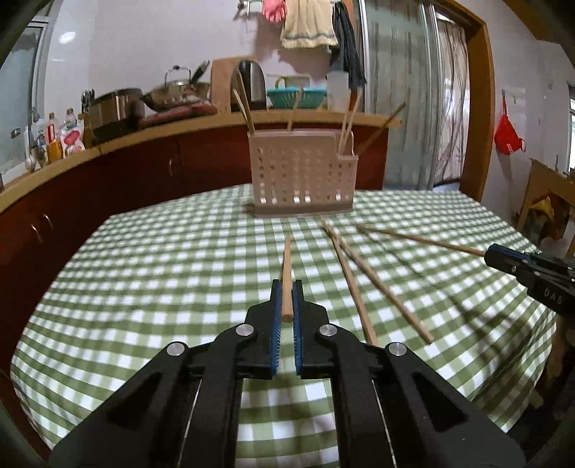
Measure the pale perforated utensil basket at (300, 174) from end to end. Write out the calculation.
Real span ~ 17.8 cm
Endpoints: (251, 174), (356, 169)
Span in pixels = sqrt((356 - 251)**2 + (174 - 169)**2) = 105 px
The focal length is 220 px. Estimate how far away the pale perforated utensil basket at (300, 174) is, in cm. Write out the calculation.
Distance = focal length * real span / span in pixels = 220 * 17.8 / 105 = 37.3 cm
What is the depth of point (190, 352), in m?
0.07
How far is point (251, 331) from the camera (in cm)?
7.7
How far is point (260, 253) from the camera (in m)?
0.30
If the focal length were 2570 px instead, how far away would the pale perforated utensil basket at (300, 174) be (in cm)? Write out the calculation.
Distance = focal length * real span / span in pixels = 2570 * 17.8 / 105 = 435.7 cm
